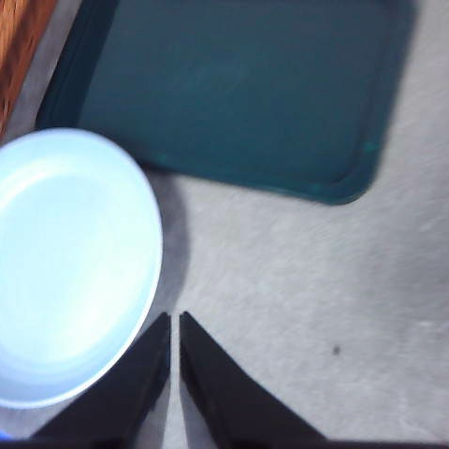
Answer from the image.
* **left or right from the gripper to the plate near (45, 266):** left
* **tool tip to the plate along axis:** 187 mm
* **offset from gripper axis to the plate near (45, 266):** left 99 mm and down 76 mm
